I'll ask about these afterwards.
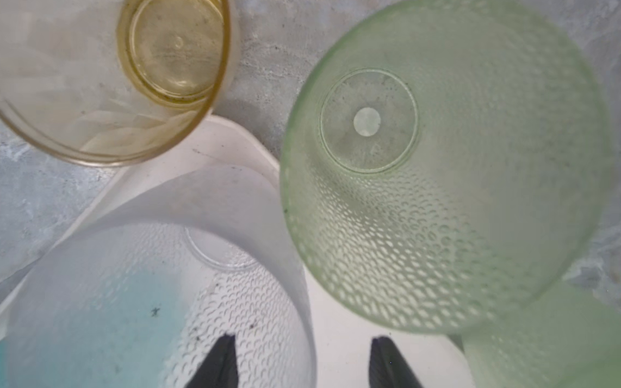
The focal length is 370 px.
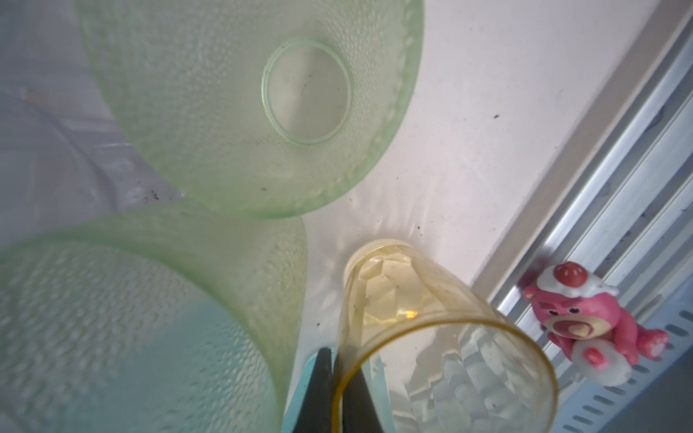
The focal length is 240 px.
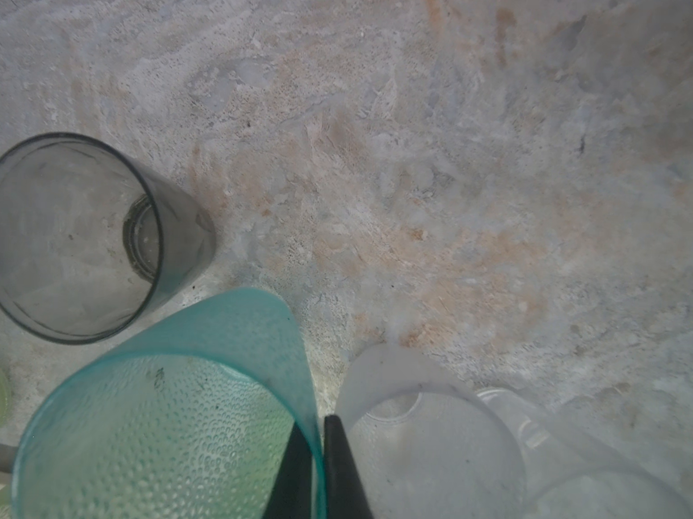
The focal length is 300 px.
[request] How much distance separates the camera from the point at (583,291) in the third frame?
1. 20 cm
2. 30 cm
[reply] 1. 20 cm
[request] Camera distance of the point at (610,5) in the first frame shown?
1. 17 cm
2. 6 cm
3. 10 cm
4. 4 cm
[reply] 1. 17 cm
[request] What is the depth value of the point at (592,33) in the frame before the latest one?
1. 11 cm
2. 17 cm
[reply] 1. 11 cm
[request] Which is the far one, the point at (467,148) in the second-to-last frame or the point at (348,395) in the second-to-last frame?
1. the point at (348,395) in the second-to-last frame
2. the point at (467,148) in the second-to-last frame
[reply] 2. the point at (467,148) in the second-to-last frame
